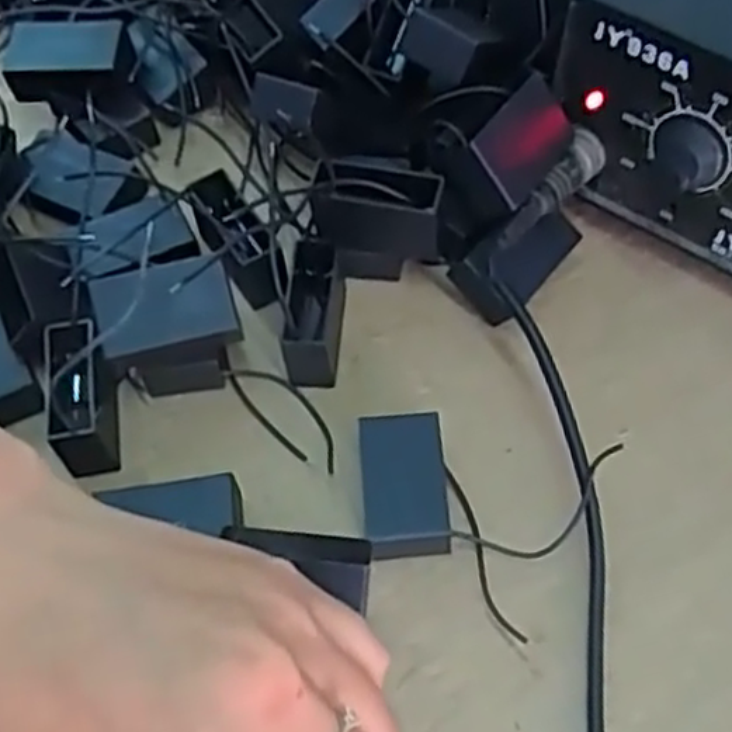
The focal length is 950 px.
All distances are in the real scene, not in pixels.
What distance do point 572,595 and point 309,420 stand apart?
0.11 meters

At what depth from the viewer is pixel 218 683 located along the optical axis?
0.625ft

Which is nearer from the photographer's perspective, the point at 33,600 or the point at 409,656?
the point at 33,600

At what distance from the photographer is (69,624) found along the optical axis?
0.20m

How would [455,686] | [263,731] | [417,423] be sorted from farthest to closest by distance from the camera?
[417,423]
[455,686]
[263,731]

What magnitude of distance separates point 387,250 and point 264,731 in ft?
0.70

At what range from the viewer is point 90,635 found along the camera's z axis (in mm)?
201

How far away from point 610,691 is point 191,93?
0.30 metres

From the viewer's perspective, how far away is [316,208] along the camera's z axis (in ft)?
1.17

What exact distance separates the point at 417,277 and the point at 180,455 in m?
0.12

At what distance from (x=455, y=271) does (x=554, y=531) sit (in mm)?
106

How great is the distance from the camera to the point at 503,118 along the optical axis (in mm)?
352

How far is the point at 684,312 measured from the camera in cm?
37.1

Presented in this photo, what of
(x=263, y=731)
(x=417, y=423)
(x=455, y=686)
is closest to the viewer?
(x=263, y=731)

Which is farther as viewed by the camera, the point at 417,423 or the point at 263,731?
the point at 417,423

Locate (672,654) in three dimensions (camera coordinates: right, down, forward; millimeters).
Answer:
(99, 93, 293)

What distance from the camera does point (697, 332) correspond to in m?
0.36

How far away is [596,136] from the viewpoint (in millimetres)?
367

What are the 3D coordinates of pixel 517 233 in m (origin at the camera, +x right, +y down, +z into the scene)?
(0.056, -0.047, 0.350)

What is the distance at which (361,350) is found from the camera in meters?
0.37

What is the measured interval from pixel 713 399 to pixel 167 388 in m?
0.20

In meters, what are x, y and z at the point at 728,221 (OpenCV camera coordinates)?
(0.133, -0.053, 0.350)
